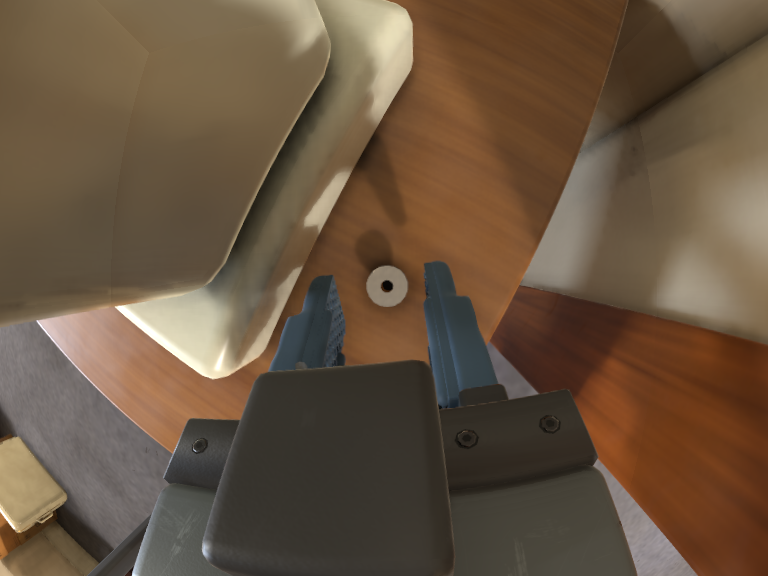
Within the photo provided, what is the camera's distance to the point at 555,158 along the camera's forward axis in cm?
17.5

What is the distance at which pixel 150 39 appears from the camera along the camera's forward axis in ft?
0.13

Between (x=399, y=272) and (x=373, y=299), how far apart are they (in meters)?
0.02

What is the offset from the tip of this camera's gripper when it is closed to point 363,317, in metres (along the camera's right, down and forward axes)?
(-0.011, 0.013, 0.033)

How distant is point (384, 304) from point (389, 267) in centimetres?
1.9

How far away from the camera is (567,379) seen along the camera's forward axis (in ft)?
0.83

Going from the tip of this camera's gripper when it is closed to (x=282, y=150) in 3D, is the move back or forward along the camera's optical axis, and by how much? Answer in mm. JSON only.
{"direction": "back", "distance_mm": 31}

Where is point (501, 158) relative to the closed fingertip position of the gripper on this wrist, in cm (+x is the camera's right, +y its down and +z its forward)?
(6.6, -7.6, 2.0)

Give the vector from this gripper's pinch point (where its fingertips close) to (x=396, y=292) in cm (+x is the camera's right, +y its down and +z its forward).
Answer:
(0.7, -0.1, 1.8)

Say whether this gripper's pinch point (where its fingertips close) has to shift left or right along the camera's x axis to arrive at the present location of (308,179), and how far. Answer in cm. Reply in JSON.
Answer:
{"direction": "left", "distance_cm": 3.0}

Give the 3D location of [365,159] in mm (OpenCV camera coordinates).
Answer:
(-10, -71, 184)

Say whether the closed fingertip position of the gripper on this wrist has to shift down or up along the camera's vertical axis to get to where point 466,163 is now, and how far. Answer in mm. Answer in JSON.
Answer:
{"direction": "up", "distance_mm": 72}

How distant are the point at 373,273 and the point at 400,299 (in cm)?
1.9

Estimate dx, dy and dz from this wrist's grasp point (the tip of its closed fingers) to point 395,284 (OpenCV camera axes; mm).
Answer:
(6, -5, 18)

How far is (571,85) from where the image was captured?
17.0 cm

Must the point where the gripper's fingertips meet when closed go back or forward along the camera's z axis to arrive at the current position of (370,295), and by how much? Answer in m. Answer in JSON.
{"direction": "forward", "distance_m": 0.019}

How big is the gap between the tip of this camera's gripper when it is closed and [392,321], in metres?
0.04

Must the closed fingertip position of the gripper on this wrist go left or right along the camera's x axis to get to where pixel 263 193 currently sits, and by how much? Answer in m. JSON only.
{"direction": "left", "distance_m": 0.047}

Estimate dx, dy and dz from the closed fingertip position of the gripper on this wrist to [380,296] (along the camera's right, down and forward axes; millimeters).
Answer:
(-1, 1, 19)

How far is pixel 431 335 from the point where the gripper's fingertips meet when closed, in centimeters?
5.3
